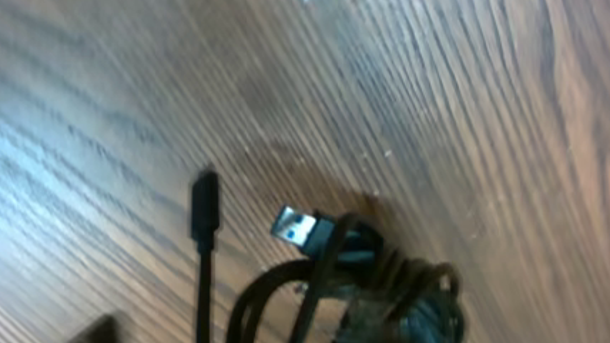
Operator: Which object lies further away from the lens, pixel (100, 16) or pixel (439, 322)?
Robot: Pixel (439, 322).
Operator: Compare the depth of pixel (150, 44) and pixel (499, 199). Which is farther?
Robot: Pixel (499, 199).
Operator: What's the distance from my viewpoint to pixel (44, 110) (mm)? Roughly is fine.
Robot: 179mm.
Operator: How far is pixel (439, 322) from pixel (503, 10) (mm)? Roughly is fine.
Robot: 128mm.
